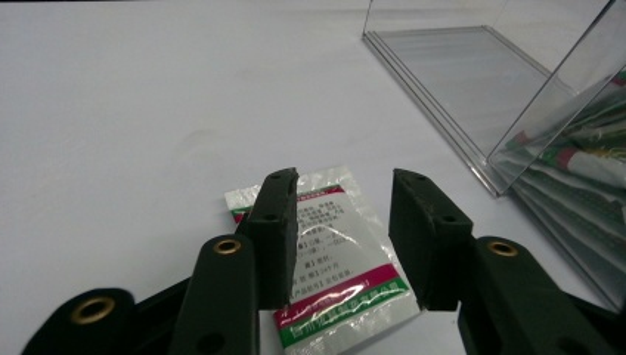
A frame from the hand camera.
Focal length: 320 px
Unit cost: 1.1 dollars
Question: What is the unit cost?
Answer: The unit cost is 1.1 dollars.

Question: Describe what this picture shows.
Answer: A black two-fingered gripper is over a small printed packet on a white surface, with a clear box holding more packets on the right.

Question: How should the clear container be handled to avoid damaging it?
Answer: Gently, without scratching its sides

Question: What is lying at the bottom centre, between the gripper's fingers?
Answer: A small printed packet

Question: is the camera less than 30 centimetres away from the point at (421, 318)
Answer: yes

